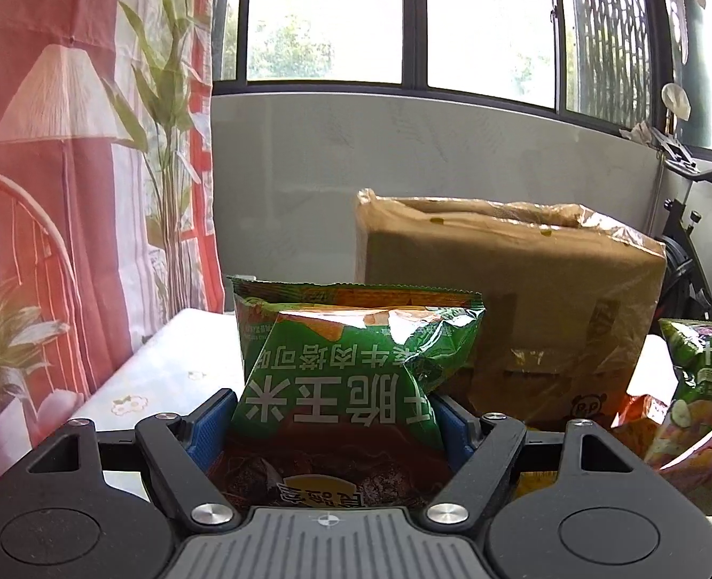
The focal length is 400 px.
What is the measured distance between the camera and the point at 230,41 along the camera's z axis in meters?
1.420

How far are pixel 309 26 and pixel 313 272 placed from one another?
1.068 meters

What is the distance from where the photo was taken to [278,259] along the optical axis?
5.307 feet

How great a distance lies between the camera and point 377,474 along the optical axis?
4.37 inches

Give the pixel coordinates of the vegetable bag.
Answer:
[706,422]

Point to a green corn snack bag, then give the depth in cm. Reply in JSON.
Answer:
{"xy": [353, 363], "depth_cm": 11.5}

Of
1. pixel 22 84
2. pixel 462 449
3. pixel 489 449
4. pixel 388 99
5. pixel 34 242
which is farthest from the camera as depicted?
pixel 388 99

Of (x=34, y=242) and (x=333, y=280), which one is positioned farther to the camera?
(x=333, y=280)

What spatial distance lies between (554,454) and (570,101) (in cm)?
209.0

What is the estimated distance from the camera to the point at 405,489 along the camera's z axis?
110 mm

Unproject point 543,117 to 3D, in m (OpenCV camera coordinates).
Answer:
(0.832, -0.755, 1.508)

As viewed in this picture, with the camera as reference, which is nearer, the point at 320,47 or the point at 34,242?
the point at 34,242

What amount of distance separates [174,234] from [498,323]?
601 mm

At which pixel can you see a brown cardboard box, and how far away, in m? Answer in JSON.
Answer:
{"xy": [508, 305], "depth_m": 0.309}

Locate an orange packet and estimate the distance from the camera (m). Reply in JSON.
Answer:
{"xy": [636, 411], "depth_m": 0.333}

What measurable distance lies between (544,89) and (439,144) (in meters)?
0.687

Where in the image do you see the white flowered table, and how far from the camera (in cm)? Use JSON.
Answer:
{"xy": [166, 369], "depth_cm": 47.6}

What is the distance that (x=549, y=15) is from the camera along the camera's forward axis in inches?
57.22

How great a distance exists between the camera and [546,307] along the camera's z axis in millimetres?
310

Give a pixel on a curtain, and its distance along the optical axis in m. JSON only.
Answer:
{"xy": [17, 155], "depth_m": 0.283}

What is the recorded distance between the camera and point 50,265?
1.188 feet

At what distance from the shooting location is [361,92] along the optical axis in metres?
1.525

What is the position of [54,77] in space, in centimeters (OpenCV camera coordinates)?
(-33.5, -24.7, 30.9)
